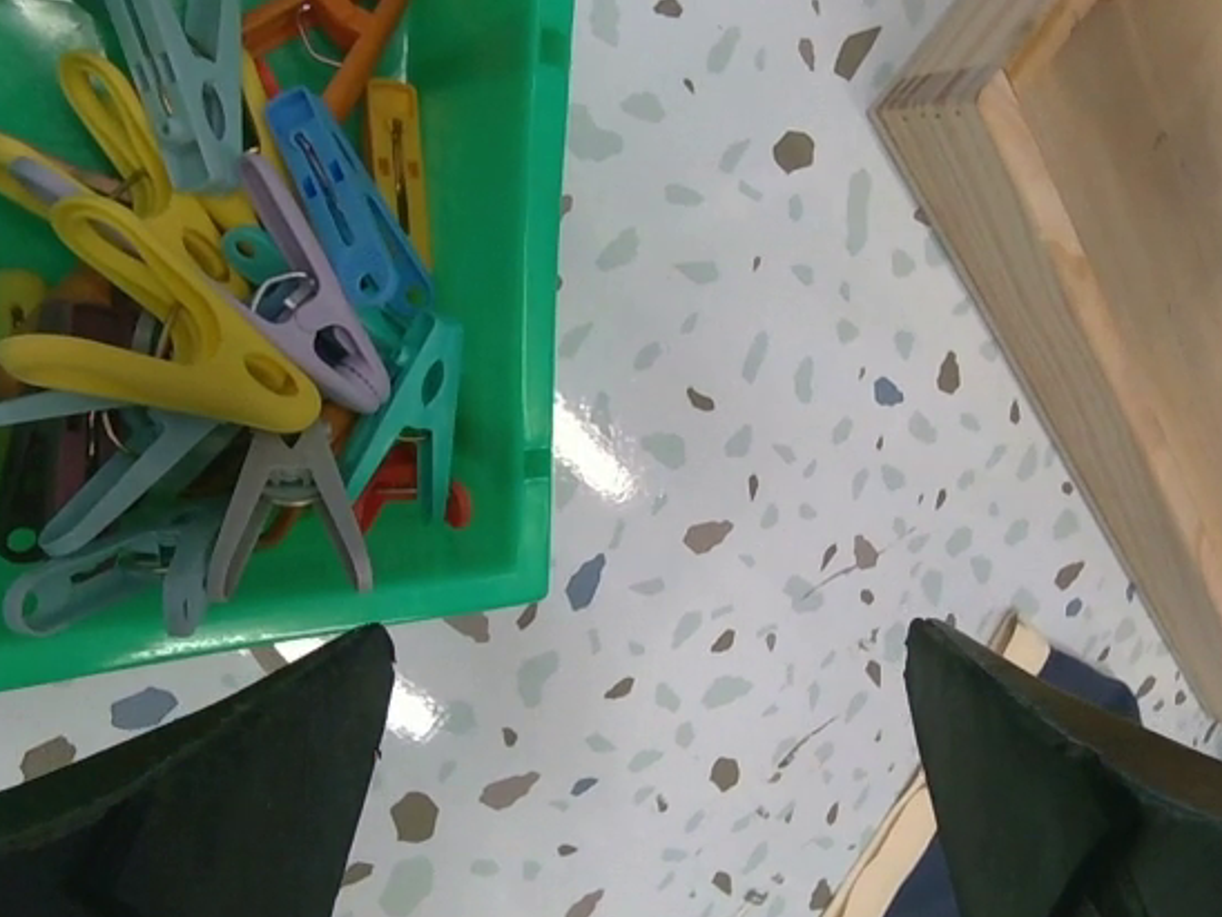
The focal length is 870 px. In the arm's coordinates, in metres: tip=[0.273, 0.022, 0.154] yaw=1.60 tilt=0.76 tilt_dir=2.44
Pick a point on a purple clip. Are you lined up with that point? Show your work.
Purple clip: pixel (311, 324)
Where the gripper would land if lowered vertically: (497, 516)
Gap right in the picture ≈ -0.034 m
Gap up in the picture ≈ 0.045 m
Picture right, in the arm's axes = (cos(yaw), sin(yaw)) = (cos(1.60), sin(1.60)) = (-0.029, 1.000)
Picture up, in the arm's axes = (-sin(yaw), cos(yaw)) = (-1.000, -0.029)
Move = gap right × picture right + gap up × picture up = -0.034 × (-0.029, 1.000) + 0.045 × (-1.000, -0.029) = (-0.044, -0.035) m
Target = tip + move = (0.273, 0.022) + (-0.044, -0.035) = (0.229, -0.013) m
Distance to move = √((-0.044)² + (-0.035)²) = 0.056 m
Lined up (within 0.02 m)? 0.056 ≥ 0.02, so no
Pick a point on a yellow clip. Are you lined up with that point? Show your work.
Yellow clip: pixel (395, 123)
Where the gripper would land if lowered vertically: (497, 516)
Gap right in the picture ≈ -0.001 m
Gap up in the picture ≈ 0.091 m
Picture right, in the arm's axes = (cos(yaw), sin(yaw)) = (cos(1.60), sin(1.60)) = (-0.029, 1.000)
Picture up, in the arm's axes = (-sin(yaw), cos(yaw)) = (-1.000, -0.029)
Move = gap right × picture right + gap up × picture up = -0.001 × (-0.029, 1.000) + 0.091 × (-1.000, -0.029) = (-0.091, -0.004) m
Target = tip + move = (0.273, 0.022) + (-0.091, -0.004) = (0.182, 0.018) m
Distance to move = √((-0.091)² + (-0.004)²) = 0.091 m
Lined up (within 0.02 m)? 0.091 ≥ 0.02, so no
